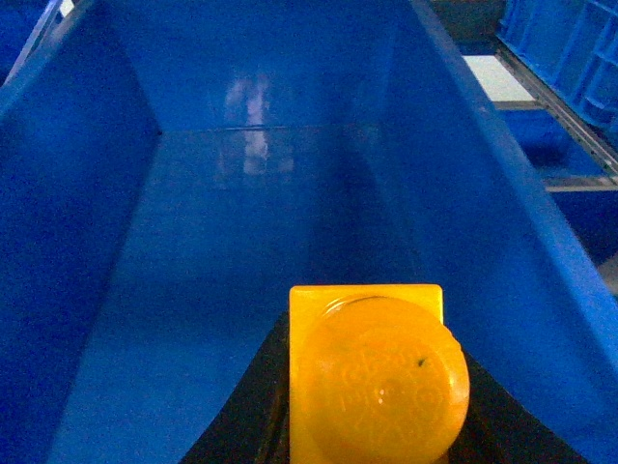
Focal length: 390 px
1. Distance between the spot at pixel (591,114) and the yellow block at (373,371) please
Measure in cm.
68.5 cm or so.
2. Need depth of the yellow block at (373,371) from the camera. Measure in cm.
About 6.5 cm.
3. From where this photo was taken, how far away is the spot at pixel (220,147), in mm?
Depth: 495 mm.
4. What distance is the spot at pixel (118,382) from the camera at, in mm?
308 mm or so.
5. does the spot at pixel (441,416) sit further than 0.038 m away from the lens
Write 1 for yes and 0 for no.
1
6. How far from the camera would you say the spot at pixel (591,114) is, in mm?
It's 580 mm away.
